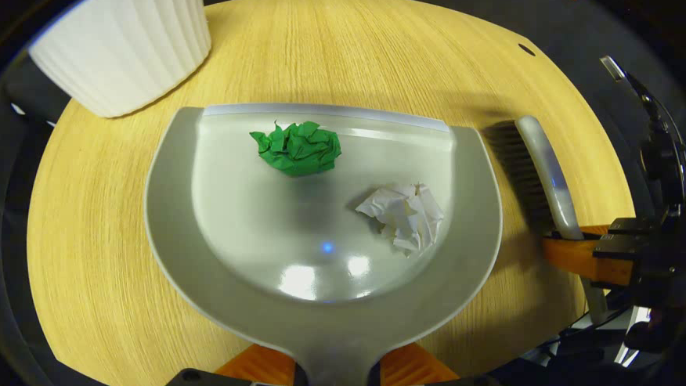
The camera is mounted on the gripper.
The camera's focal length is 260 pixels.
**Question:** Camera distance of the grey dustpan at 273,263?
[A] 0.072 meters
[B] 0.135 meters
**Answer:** B

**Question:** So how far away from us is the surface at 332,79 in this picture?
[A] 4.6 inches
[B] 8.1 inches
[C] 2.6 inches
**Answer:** B

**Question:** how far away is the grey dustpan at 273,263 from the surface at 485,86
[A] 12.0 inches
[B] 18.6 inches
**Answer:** A

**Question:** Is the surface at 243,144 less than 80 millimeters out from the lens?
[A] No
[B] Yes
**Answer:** A

